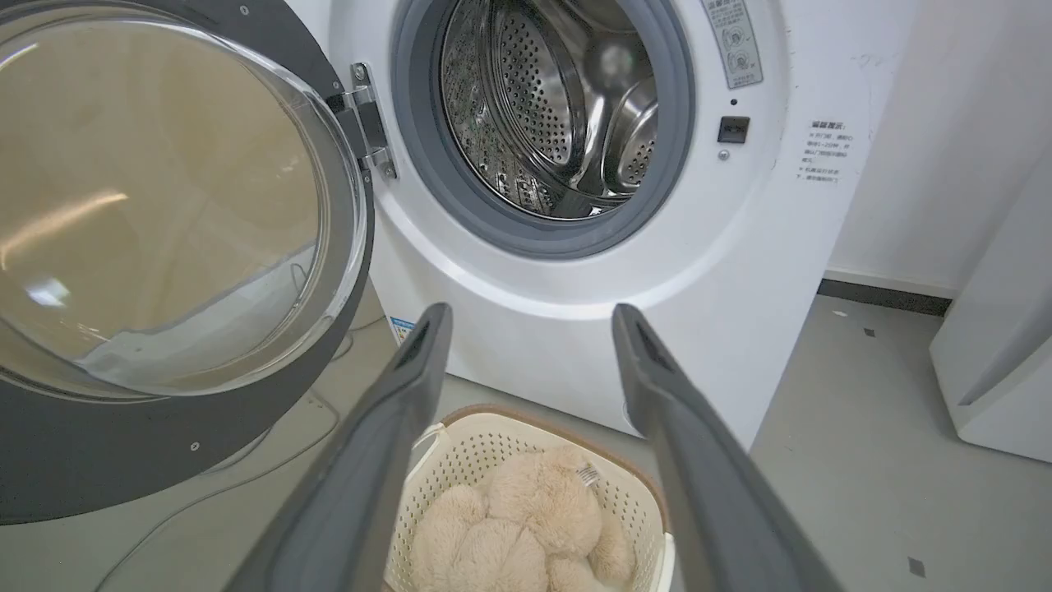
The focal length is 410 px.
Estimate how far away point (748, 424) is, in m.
0.501
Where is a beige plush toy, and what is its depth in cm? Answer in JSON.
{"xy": [513, 533], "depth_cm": 43.5}
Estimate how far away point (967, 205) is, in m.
0.655
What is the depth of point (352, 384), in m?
0.815
